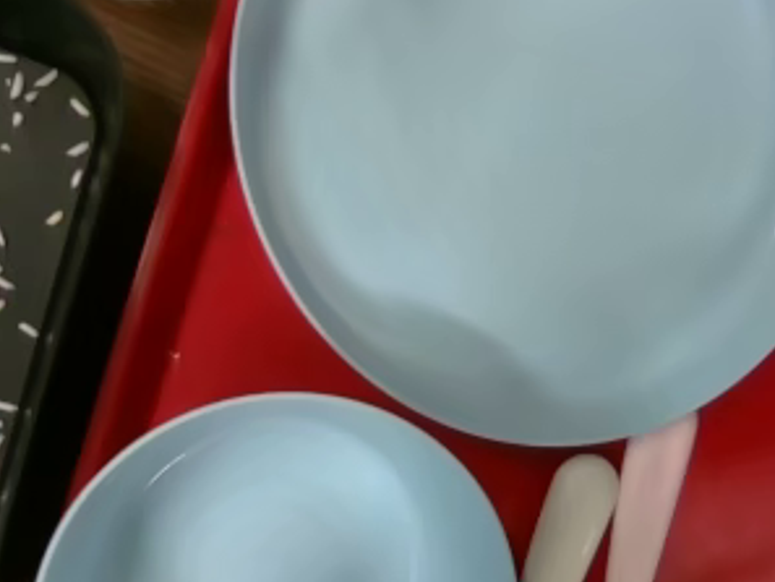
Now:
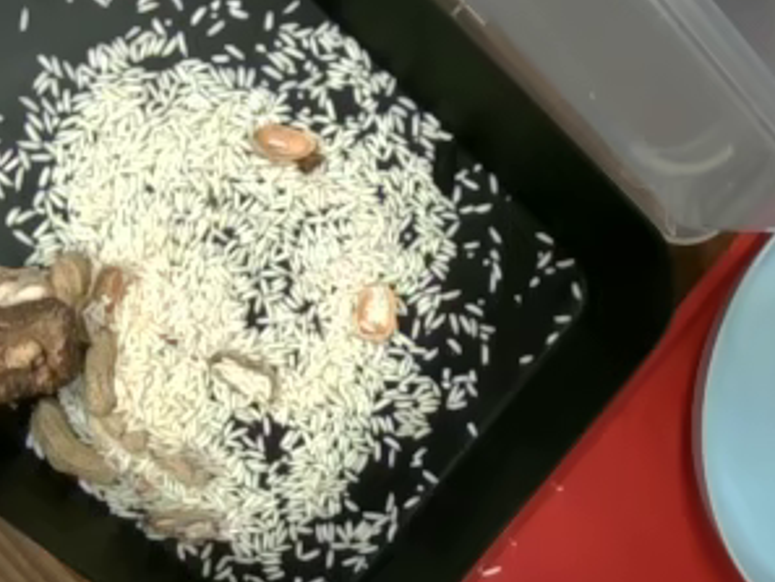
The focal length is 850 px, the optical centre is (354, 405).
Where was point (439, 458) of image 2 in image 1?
[4, 379]
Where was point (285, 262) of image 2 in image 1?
out of view
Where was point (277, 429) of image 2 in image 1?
out of view
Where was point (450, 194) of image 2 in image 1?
out of view
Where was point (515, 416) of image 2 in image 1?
[68, 292]
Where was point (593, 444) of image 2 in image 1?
[194, 287]
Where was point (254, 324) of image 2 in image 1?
out of view
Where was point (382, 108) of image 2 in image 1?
out of view
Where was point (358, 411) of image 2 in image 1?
out of view
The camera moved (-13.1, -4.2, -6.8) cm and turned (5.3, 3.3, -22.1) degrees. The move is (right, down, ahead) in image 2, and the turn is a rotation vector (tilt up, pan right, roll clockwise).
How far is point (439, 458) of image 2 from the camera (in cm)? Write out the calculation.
In image 1: (4, 379)
Lens distortion: small
With the camera's turn undone = (4, 379) rotated by (-5.3, -3.3, 22.1) degrees = (-30, 314)
Disparity in x = -30 - 439 = -469 px
Pixels from centre = -30 - 354 = -384 px
Depth = (focal length × move right - pixels from centre × move ahead) / disparity = (850 × (-13.1) - (-384) × (-6.8)) / (-469) = (-11135 - 2611.2) / (-469) = -13746.2 / (-469) = 29.3 cm
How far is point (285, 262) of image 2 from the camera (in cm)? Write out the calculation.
In image 1: out of view, so can't triangulate
Depth ≈ 27.2 cm
